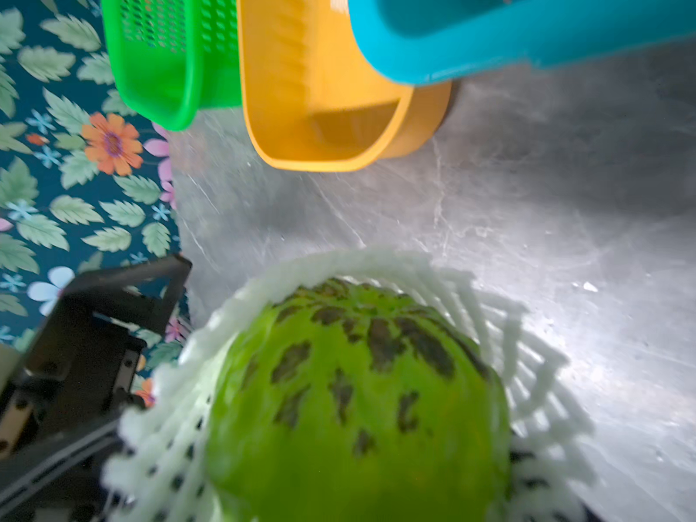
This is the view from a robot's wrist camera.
- What's the camera's distance to the spot at column 594, row 33?
- around 6.7 cm
- What's the camera's distance to the spot at column 231, row 53?
- around 26.8 cm
- What's the camera's distance to the spot at column 524, row 498?
- around 6.8 cm
- What's the camera's distance to the spot at column 298, row 233?
- around 32.6 cm
- What's the camera's distance to the spot at column 5, row 339?
- around 51.7 cm
